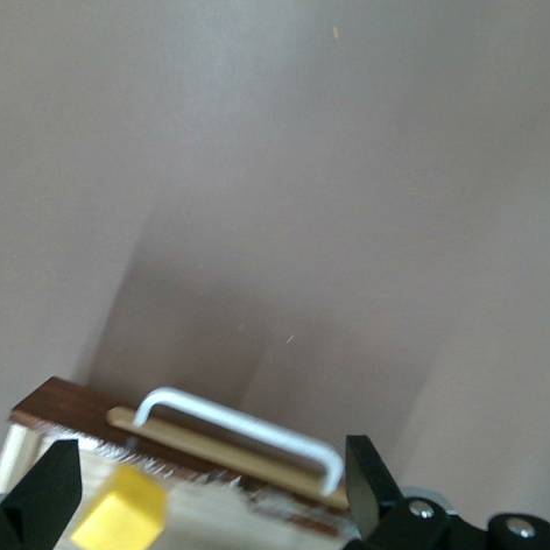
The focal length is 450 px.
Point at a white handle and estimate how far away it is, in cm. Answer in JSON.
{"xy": [207, 410], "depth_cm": 34.1}
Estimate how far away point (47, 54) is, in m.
0.43
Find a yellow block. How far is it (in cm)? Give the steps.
Position in the image: (121, 523)
Endpoints: (94, 498), (154, 539)
Apparent span = sqrt((154 - 94)^2 + (539 - 498)^2) = 73 px
True span ≈ 5.3 cm
Depth = focal length * true span / apparent span = 450 * 5.3 / 73 = 32.7 cm
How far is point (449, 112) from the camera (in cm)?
45.5
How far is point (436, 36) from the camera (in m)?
0.44
